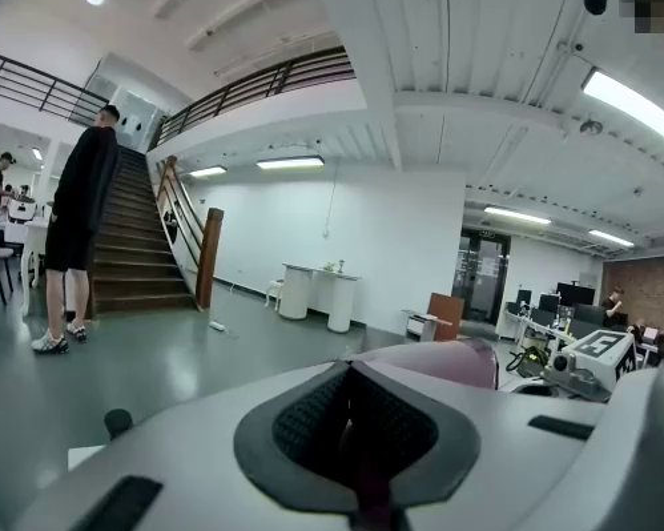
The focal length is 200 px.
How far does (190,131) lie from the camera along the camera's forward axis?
2811 millimetres

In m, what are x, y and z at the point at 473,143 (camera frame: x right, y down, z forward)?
(1.664, -1.473, 1.853)

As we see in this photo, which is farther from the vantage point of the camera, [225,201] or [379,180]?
[225,201]

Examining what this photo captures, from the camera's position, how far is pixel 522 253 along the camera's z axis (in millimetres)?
3869

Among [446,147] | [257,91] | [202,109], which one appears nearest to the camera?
[446,147]

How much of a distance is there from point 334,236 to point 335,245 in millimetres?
149

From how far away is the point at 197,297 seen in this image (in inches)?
92.42

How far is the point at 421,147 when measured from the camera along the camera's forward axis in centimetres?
227.8

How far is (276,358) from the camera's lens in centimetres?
166.2

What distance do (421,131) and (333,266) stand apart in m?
2.113

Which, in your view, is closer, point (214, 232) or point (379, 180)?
point (214, 232)

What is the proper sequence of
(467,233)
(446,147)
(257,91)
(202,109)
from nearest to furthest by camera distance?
(446,147), (257,91), (202,109), (467,233)

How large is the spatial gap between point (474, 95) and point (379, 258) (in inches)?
87.27

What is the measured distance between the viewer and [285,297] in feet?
8.988

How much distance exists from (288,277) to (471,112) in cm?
280.1

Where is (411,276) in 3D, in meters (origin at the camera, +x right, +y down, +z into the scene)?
(1.095, 0.149, 2.634)

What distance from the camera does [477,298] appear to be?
14.544 ft

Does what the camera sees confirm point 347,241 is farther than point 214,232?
Yes

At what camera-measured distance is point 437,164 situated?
2.510 metres

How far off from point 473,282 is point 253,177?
573.5 cm

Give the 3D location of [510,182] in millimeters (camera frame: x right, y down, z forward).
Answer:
(2747, -1290, 2325)

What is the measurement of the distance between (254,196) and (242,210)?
397mm

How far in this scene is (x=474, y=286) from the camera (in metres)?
4.471
